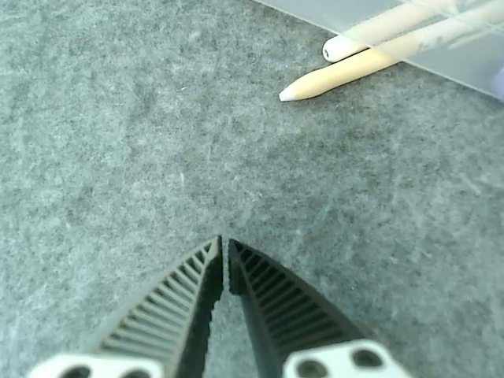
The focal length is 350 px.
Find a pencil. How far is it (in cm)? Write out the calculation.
Position in the image: (361, 64)
Endpoints: (388, 42), (396, 62)
Apparent size = √((396 − 388)² + (62 − 42)²) = 22 px
Physical size ≈ 1.1 cm
Depth = focal length × physical size ÷ apparent size = 350 × 1.1 ÷ 22 = 17.5 cm
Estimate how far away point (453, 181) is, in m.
0.16
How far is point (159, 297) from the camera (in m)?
0.10
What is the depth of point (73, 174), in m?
0.17
